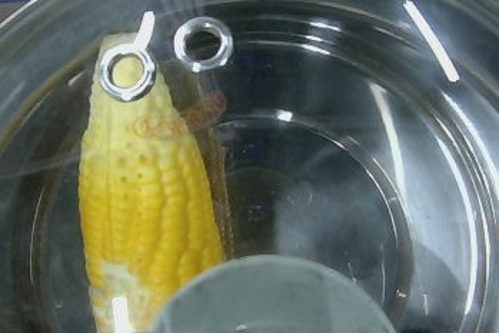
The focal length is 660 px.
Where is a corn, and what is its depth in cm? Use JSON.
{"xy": [146, 210], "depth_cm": 20.4}
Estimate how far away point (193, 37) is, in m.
0.21
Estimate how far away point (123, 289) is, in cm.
21.1
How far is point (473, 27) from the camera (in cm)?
20.1
